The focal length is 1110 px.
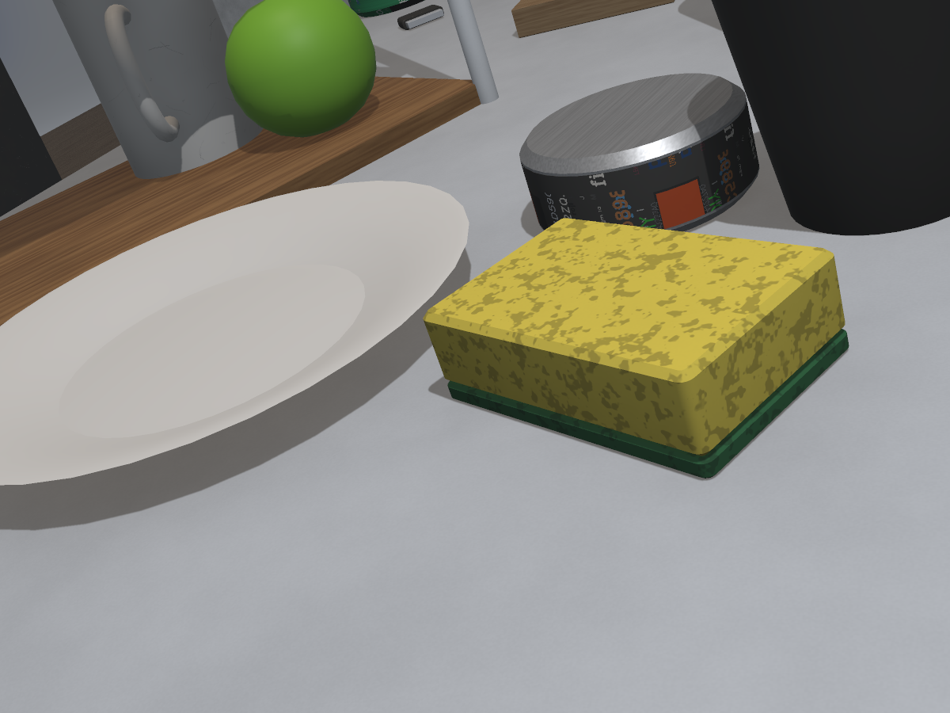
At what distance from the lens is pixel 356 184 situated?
48.6 centimetres

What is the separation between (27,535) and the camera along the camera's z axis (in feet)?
1.131

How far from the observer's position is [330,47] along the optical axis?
1.867 feet

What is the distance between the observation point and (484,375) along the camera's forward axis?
31.5 cm

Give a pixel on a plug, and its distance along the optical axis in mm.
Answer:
(420, 17), 846 mm

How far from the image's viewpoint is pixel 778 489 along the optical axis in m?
0.256

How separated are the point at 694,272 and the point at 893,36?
0.088 m

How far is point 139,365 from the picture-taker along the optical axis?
425 mm

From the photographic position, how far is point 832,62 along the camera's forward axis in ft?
1.033

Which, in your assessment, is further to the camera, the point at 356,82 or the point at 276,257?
the point at 356,82

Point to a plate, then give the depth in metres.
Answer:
(215, 323), 0.438 metres

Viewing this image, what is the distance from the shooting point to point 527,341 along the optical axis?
0.292m

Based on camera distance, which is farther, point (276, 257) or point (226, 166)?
point (226, 166)

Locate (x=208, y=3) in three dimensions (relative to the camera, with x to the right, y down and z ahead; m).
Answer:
(-0.150, -0.198, 0.625)

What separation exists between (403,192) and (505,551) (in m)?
0.229

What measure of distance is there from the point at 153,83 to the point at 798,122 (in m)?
0.396

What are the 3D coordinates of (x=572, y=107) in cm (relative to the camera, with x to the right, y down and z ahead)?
(3.8, -9.8, 43.6)

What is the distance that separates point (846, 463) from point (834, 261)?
0.056 m
